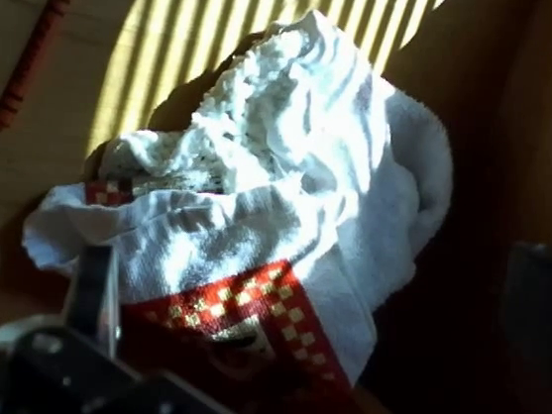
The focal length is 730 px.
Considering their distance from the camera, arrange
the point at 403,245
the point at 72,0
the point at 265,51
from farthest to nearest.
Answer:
the point at 403,245, the point at 265,51, the point at 72,0

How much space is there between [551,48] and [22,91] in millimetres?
332

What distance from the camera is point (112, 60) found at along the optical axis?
1.181ft

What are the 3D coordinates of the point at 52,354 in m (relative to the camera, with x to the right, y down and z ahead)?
(-0.035, 0.023, 0.110)

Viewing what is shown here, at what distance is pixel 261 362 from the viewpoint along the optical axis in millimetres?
409

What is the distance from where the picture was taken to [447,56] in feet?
1.55

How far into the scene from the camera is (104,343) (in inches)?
5.04

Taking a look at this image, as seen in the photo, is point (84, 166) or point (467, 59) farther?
point (467, 59)

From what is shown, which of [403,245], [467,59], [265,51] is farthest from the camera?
[467,59]

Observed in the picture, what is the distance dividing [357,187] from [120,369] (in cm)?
29.7

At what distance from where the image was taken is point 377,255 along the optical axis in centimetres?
40.3

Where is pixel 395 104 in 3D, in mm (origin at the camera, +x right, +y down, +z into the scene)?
(70, -61, 443)

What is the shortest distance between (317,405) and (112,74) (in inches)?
8.87

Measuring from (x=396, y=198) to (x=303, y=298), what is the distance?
0.09 metres

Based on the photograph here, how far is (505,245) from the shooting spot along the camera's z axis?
50.4 centimetres

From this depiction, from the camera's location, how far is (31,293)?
38.4cm

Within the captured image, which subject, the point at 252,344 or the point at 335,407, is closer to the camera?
the point at 252,344

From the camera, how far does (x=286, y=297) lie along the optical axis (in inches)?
14.92

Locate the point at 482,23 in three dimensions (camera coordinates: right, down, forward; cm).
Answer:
(12.9, -11.7, 47.8)

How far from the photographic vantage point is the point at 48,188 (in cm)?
36.8

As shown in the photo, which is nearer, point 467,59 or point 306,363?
point 306,363

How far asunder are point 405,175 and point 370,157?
5.9 cm

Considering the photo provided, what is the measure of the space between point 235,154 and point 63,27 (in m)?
0.11
